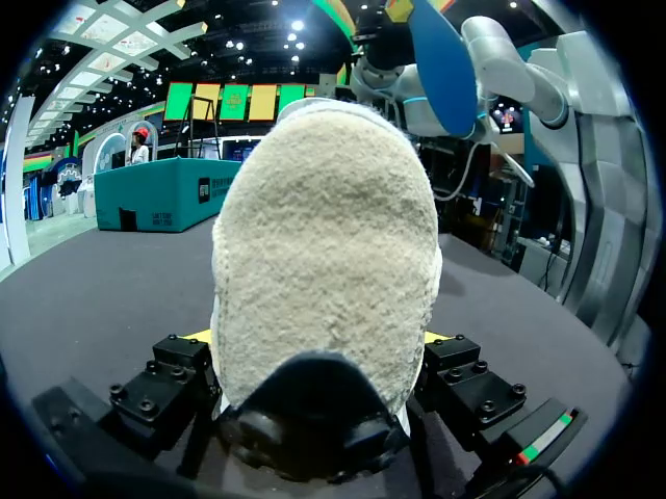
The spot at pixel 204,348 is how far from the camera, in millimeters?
67 millimeters.
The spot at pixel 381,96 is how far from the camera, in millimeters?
386 millimeters.
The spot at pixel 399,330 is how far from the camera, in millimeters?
51 millimeters.
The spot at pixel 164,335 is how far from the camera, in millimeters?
118 millimeters.
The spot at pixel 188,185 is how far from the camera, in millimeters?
352 millimeters.
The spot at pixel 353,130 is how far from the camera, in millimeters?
52 millimeters.
